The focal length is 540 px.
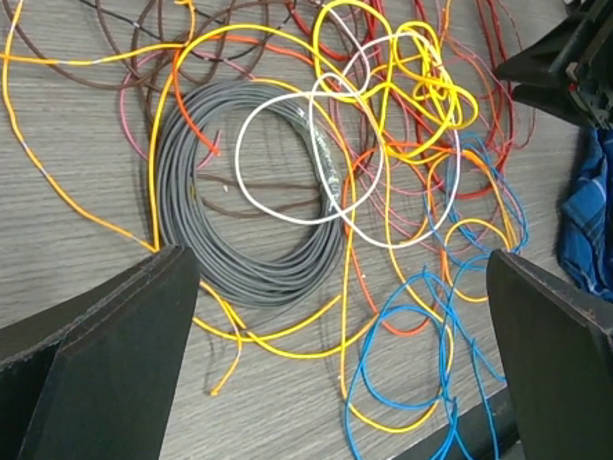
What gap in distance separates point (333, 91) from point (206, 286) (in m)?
0.157

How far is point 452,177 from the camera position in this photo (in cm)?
41.2

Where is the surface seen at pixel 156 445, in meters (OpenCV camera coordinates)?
(-0.033, 0.048, 0.126)

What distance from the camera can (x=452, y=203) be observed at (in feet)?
1.301

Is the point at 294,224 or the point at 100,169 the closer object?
the point at 100,169

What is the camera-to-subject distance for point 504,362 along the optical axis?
0.133 m

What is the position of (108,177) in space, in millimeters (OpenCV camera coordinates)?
(-89, -24, 251)

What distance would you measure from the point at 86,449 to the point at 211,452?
0.181 m

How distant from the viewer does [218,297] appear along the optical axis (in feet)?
0.855

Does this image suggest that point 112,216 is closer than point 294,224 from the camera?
Yes

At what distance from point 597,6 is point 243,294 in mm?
353

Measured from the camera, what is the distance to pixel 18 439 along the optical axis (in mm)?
74

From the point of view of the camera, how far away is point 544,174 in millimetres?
511

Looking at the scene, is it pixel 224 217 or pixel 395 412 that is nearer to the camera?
pixel 224 217

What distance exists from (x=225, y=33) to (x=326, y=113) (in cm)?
7.9

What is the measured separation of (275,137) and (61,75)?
11.4 centimetres

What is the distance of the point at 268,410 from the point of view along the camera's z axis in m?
0.282

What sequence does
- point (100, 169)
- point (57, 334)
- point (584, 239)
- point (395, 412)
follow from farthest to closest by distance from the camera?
1. point (584, 239)
2. point (395, 412)
3. point (100, 169)
4. point (57, 334)

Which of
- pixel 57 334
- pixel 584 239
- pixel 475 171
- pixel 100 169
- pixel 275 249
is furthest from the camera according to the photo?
pixel 584 239

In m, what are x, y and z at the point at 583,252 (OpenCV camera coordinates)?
(0.263, 0.022, 0.496)

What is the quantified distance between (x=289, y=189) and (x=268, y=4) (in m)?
0.115

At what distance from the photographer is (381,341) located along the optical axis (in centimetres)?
33.8

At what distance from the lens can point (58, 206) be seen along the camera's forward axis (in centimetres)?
23.6
